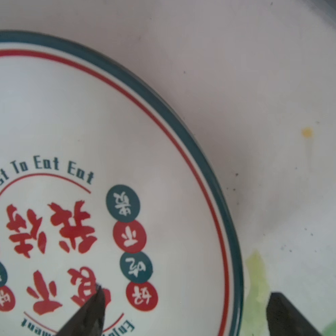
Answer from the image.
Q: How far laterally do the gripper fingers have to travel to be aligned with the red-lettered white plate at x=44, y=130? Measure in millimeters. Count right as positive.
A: -69
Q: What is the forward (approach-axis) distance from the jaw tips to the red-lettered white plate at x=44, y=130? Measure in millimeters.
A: 50
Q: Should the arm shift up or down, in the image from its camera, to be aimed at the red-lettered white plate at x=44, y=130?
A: up
